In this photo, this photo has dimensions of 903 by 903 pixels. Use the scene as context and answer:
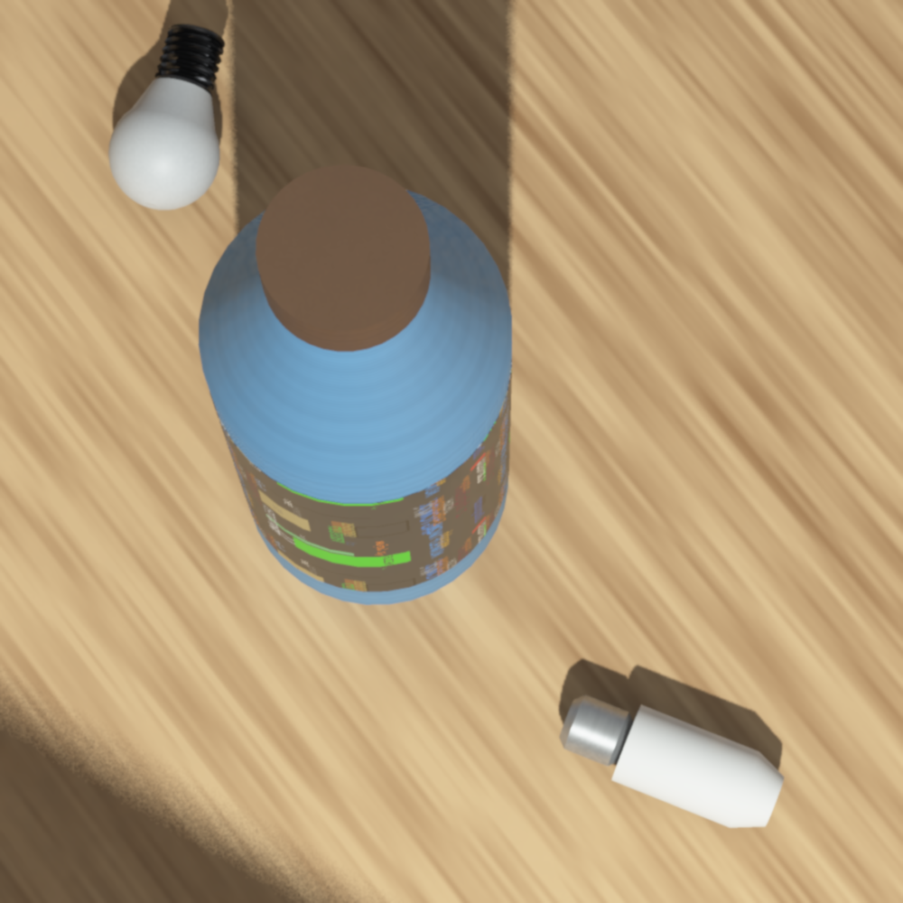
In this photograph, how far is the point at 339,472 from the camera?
1.818ft

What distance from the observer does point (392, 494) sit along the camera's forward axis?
1.865ft

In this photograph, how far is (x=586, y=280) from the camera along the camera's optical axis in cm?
68.6

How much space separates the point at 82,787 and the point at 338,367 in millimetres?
166

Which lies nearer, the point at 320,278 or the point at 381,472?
the point at 320,278

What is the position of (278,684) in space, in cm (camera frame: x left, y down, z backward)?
(3.8, 5.2, -66.4)

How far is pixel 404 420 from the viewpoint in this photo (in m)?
0.546

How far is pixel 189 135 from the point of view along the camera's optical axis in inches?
26.43

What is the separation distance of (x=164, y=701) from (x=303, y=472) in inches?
4.89

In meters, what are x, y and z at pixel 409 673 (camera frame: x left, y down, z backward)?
(0.009, 0.049, -0.664)

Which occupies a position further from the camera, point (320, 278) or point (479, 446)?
point (479, 446)

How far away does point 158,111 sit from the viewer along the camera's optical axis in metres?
0.672

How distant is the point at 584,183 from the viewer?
692 mm

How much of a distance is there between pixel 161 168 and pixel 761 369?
14.3 cm

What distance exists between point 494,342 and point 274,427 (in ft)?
0.144

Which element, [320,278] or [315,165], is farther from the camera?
[315,165]

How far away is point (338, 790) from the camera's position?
2.159ft

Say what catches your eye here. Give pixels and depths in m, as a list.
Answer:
- bulb (172,125): 0.670 m
